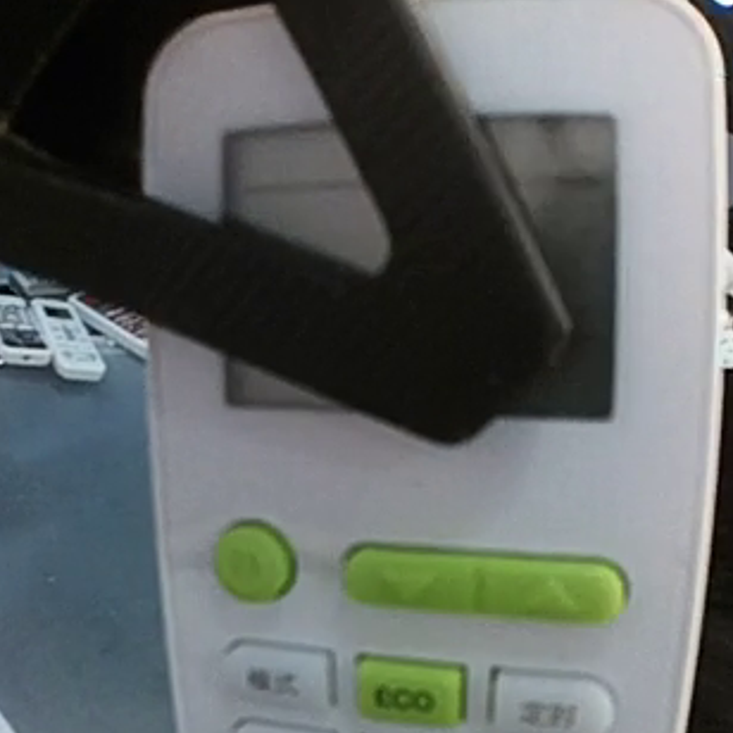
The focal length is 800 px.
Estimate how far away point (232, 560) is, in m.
0.08
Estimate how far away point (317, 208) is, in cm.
6.7
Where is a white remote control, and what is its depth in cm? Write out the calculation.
Position in the image: (434, 643)
Opposite edges: (155, 487), (712, 487)
Span in pixels = 712 - 155 = 557 px
Physical span ≈ 5.4 cm
Distance = focal length * physical span / span in pixels = 800 * 5.4 / 557 = 7.8 cm
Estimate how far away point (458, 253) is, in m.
0.06
